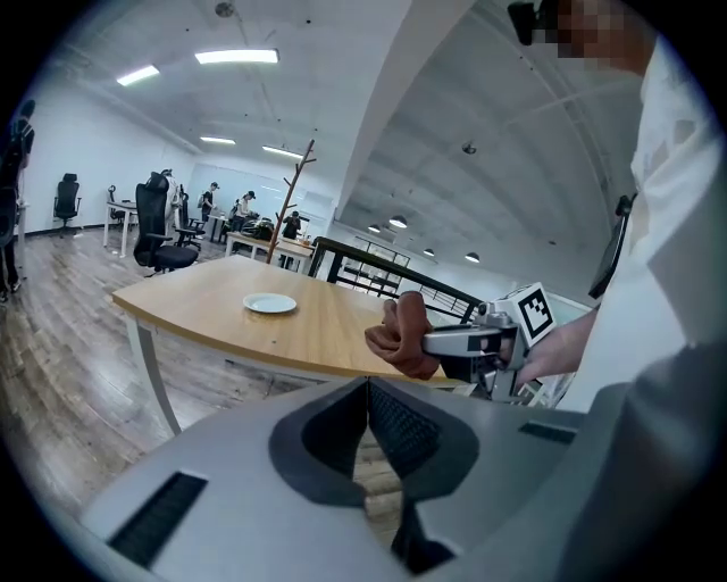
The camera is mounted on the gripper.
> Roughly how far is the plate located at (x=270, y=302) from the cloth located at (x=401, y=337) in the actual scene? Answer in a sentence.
They're about 46.6 centimeters apart.
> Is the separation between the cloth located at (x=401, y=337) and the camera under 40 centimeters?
yep
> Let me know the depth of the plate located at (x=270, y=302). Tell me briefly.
50.6 centimeters, roughly.
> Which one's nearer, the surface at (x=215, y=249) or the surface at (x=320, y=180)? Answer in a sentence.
The surface at (x=215, y=249) is closer to the camera.
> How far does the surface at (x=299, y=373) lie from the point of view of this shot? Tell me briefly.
32.8 centimeters from the camera.
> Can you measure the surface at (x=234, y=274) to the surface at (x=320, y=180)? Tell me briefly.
Best guess: 515.5 centimeters.
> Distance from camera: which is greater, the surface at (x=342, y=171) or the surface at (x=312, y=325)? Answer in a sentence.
The farther one is the surface at (x=342, y=171).
